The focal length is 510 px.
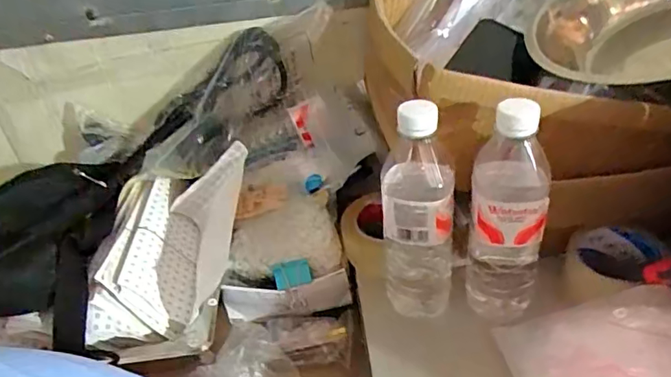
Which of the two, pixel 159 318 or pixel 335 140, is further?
pixel 335 140

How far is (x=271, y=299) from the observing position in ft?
1.957

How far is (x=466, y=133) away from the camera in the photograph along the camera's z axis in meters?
0.469

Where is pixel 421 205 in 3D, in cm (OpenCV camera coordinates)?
(7.3, 1.5, 43.6)

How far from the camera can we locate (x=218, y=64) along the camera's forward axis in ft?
2.364

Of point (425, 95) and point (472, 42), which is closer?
point (425, 95)

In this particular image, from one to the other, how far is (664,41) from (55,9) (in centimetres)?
78.0

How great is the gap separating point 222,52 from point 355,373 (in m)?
0.456

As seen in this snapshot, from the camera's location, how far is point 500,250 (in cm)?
46.0

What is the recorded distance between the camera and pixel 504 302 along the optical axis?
0.504 m

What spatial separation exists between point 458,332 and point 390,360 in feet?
0.239

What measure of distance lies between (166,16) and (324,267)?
16.04 inches

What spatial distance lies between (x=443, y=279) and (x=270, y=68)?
0.353m

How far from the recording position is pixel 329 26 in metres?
0.713

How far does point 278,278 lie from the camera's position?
1.970ft

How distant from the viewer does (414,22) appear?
651mm

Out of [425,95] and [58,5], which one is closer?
[425,95]

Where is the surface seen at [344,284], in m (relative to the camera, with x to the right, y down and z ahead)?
(0.010, 0.114, 0.612)

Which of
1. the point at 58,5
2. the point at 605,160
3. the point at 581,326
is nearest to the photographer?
the point at 581,326

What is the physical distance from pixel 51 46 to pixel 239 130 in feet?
0.924

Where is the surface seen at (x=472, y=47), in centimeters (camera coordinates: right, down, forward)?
(15.1, -15.6, 56.4)

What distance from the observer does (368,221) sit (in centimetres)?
63.6

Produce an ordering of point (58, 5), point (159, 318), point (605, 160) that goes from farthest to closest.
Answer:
point (58, 5) > point (159, 318) > point (605, 160)
